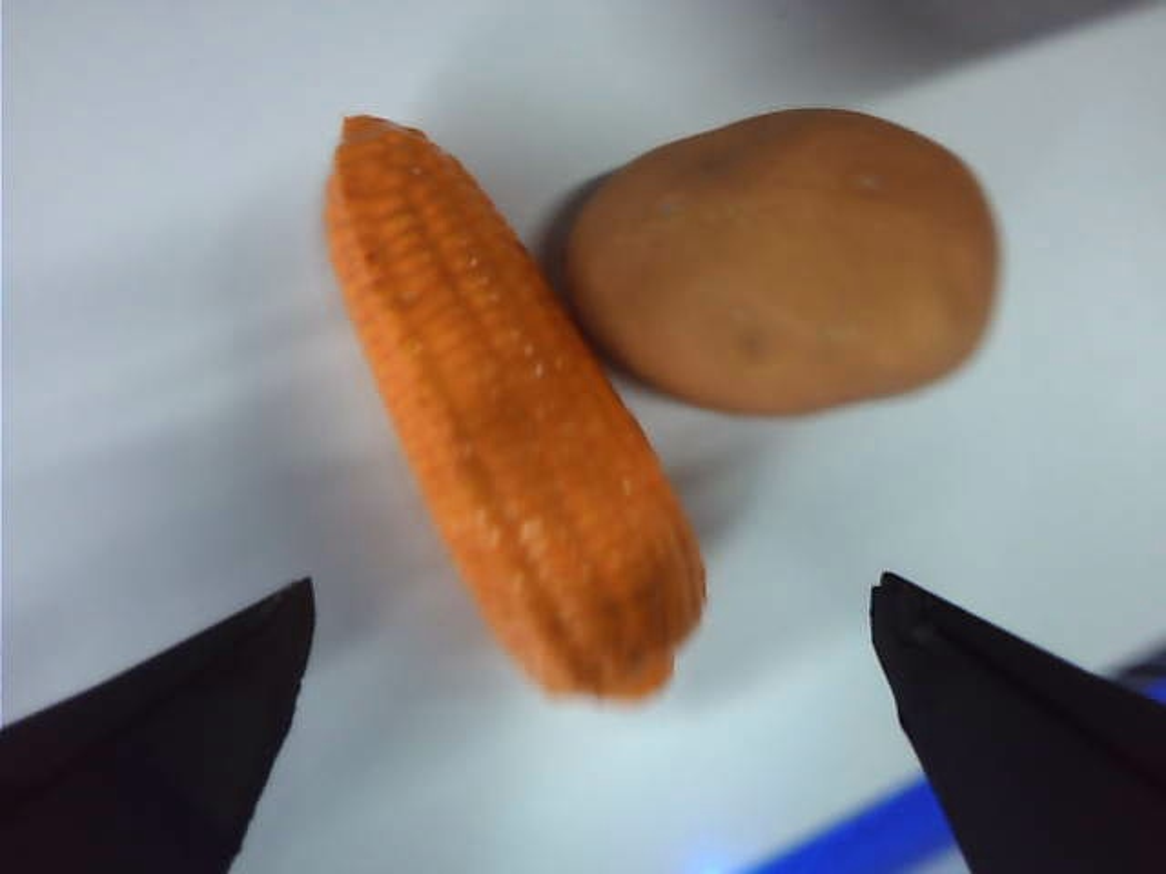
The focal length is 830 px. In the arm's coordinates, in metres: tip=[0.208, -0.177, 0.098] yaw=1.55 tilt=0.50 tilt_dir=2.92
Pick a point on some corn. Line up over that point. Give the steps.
Corn: pixel (509, 401)
Where the gripper would land: (586, 598)
Gap right in the picture ≈ -0.015 m
Gap up in the picture ≈ 0.037 m
Picture right, in the arm's axes = (cos(yaw), sin(yaw)) = (cos(1.55), sin(1.55)) = (0.021, 1.000)
Picture up, in the arm's axes = (-sin(yaw), cos(yaw)) = (-1.000, 0.021)
Move = gap right × picture right + gap up × picture up = -0.015 × (0.021, 1.000) + 0.037 × (-1.000, 0.021) = (-0.037, -0.014) m
Goal = tip + move = (0.208, -0.177) + (-0.037, -0.014) = (0.171, -0.191) m
Distance to move = √((-0.037)² + (-0.014)²) = 0.040 m
Lined up to begin with (within 0.02 m)? 0.040 ≥ 0.02, so no
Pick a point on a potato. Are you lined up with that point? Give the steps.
Potato: pixel (782, 255)
Where the gripper would land: (586, 598)
Gap right in the picture ≈ 0.037 m
Gap up in the picture ≈ 0.064 m
Picture right, in the arm's axes = (cos(yaw), sin(yaw)) = (cos(1.55), sin(1.55)) = (0.021, 1.000)
Picture up, in the arm's axes = (-sin(yaw), cos(yaw)) = (-1.000, 0.021)
Move = gap right × picture right + gap up × picture up = 0.037 × (0.021, 1.000) + 0.064 × (-1.000, 0.021) = (-0.063, 0.038) m
Goal = tip + move = (0.208, -0.177) + (-0.063, 0.038) = (0.145, -0.139) m
Distance to move = √((-0.063)² + 0.038²) = 0.074 m
Lined up (within 0.02 m)? 0.074 ≥ 0.02, so no
